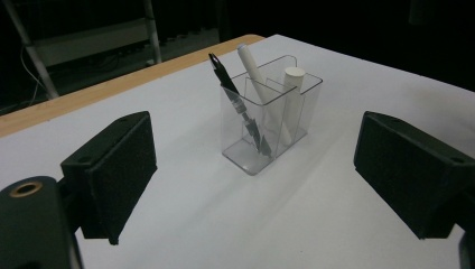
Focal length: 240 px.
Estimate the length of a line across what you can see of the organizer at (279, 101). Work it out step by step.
True size ≈ 15.0 cm
Opposite edges: (221, 145), (309, 74)
Size in pixels = √((309 − 221)² + (145 − 74)²) = 113 px
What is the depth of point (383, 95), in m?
0.451
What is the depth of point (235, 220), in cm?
25.1
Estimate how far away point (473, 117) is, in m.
0.401
